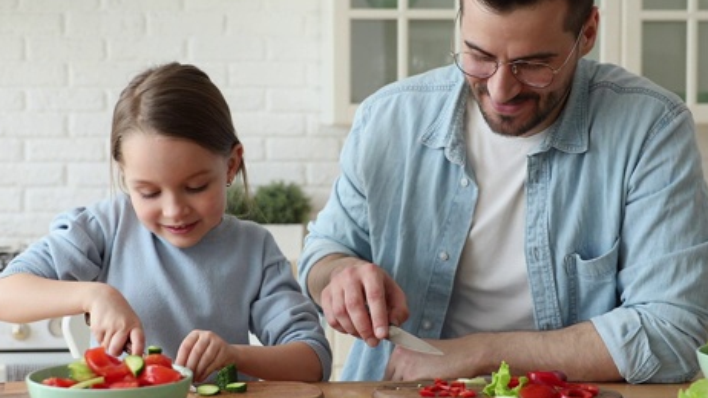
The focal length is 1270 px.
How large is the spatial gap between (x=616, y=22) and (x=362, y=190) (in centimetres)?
190

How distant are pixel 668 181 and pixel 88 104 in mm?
2407

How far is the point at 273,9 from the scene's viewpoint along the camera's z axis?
13.4 feet

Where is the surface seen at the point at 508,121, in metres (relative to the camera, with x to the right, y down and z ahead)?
(0.26, -0.13, 2.13)

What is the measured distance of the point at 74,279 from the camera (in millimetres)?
2089

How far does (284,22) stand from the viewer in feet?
13.4

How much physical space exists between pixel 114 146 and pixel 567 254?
77cm

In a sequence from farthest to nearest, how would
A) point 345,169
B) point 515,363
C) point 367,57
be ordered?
point 367,57 > point 345,169 > point 515,363

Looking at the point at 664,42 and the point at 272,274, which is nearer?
the point at 272,274

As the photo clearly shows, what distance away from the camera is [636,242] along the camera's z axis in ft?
6.79

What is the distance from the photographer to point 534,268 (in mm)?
2135

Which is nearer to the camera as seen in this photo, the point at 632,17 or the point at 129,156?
the point at 129,156

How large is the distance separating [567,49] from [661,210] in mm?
301

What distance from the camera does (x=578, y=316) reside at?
216 centimetres

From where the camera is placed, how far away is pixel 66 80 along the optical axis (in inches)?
159

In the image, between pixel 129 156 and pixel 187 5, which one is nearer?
pixel 129 156

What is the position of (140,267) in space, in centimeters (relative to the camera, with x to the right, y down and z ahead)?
(-36, 11, 212)

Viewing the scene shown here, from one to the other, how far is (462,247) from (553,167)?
207 mm

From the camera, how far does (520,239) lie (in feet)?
7.14

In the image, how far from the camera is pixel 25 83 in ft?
13.2

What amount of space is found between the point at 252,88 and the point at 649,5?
1278 mm

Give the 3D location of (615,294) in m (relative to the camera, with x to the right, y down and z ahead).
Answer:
(0.44, 0.16, 2.12)

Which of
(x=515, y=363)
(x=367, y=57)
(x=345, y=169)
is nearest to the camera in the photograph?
(x=515, y=363)
